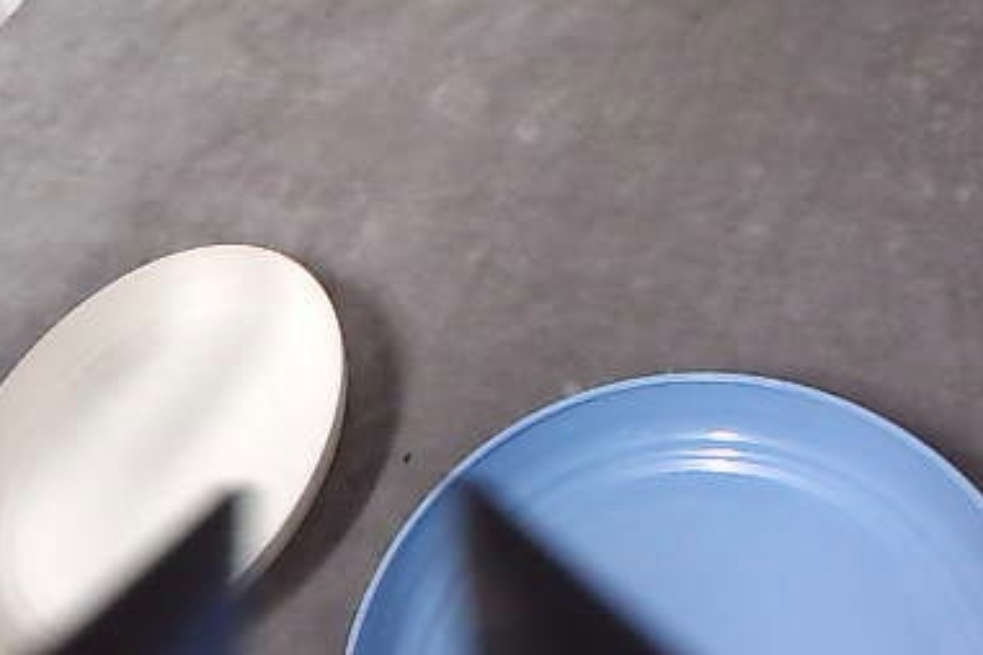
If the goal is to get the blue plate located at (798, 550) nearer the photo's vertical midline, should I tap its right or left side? right
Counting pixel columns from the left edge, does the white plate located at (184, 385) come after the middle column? no
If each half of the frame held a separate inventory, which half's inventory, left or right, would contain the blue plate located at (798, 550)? right
